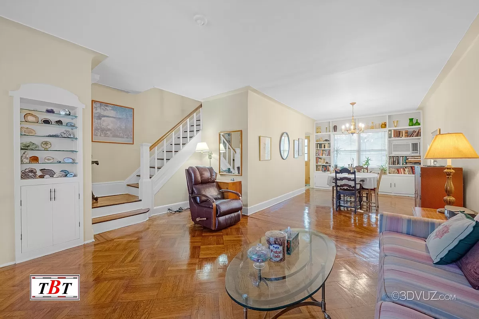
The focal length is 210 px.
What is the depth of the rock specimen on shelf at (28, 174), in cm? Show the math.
Endpoints: (20, 173), (37, 173)
Physical size: about 20.0 cm
Size in pixels = 37 - 20 = 17 px
Distance = focal length * physical size / size in pixels = 210 * 20.0 / 17 = 247.1 cm
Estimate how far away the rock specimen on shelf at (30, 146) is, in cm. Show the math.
Endpoints: (20, 146), (38, 145)
Physical size: about 22.8 cm
Size in pixels = sqrt((38 - 20)^2 + (146 - 145)^2) = 18 px
Distance = focal length * physical size / size in pixels = 210 * 22.8 / 18 = 266.0 cm
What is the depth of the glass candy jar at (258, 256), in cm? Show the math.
Endpoints: (250, 247), (264, 267)
Physical size: about 18.6 cm
Size in pixels = sqrt((264 - 250)^2 + (267 - 247)^2) = 24 px
Distance = focal length * physical size / size in pixels = 210 * 18.6 / 24 = 162.8 cm
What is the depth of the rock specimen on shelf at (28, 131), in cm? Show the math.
Endpoints: (20, 130), (36, 132)
Physical size: about 19.9 cm
Size in pixels = sqrt((36 - 20)^2 + (132 - 130)^2) = 16 px
Distance = focal length * physical size / size in pixels = 210 * 19.9 / 16 = 261.2 cm
